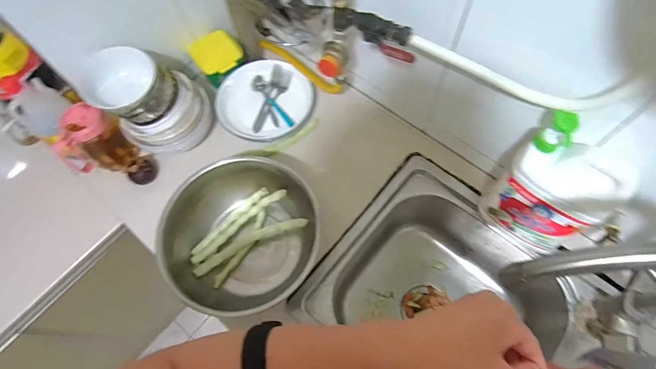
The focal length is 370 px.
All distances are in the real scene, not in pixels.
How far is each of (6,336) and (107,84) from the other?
51.3cm

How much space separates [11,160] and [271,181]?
28.09 inches

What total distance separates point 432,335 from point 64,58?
73.5 centimetres

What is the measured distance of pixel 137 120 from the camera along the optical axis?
0.69 m

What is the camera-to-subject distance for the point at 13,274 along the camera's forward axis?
0.75 meters

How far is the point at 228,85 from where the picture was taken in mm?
823

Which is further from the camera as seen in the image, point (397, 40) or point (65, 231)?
point (65, 231)

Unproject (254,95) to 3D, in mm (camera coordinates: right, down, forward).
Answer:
(-166, -200, 842)

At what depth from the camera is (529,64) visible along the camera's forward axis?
52.9 cm

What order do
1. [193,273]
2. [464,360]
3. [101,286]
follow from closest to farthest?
[464,360], [193,273], [101,286]

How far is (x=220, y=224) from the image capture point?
2.339 ft

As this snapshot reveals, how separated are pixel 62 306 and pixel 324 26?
34.12 inches

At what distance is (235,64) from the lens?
821 mm

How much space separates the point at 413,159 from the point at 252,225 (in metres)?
0.35

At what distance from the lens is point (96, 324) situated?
0.97 metres

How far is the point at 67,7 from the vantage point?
0.63 m

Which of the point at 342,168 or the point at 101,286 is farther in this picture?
the point at 101,286

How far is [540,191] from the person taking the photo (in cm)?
55.6

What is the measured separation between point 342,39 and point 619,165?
1.420 feet

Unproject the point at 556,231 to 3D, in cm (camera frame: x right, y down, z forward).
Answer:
(35.3, 7.2, 57.8)

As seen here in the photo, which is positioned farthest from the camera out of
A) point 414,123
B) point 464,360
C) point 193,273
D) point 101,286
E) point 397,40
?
point 101,286

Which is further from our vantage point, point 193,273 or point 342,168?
point 342,168

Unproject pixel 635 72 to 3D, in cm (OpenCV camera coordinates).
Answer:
(35.2, -12.9, 42.9)
